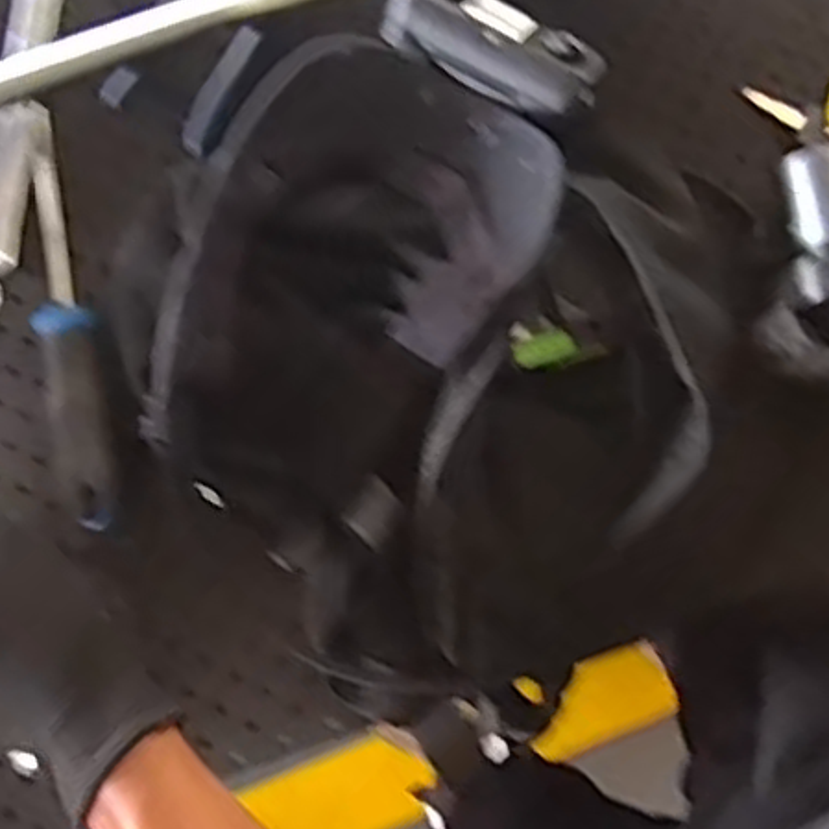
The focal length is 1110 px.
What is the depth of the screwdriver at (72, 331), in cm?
52.1
